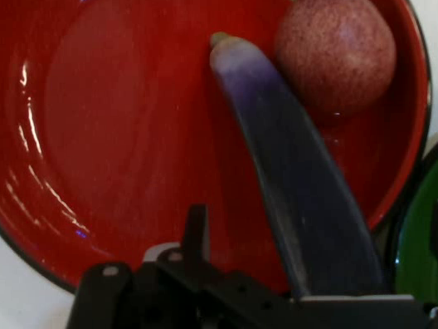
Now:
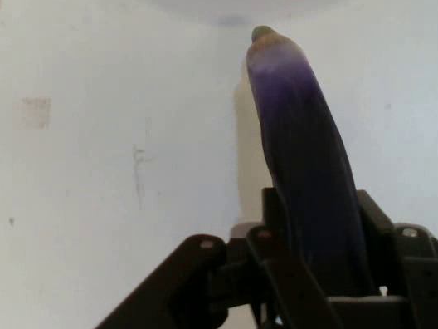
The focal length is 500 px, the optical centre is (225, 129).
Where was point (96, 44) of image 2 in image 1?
out of view
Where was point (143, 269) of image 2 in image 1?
out of view
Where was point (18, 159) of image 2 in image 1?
out of view
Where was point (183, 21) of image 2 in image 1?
out of view
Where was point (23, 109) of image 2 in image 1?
out of view
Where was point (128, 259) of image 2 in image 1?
out of view
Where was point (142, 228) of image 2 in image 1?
out of view
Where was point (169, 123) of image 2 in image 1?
out of view
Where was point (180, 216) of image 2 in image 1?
out of view
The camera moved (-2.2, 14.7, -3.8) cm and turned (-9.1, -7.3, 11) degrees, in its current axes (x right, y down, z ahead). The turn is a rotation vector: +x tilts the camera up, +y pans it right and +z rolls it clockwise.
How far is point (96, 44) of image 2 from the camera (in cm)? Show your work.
In image 1: out of view, so can't triangulate
Depth ≈ 32.8 cm
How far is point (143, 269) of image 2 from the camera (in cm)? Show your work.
In image 1: out of view, so can't triangulate
Depth ≈ 30.0 cm
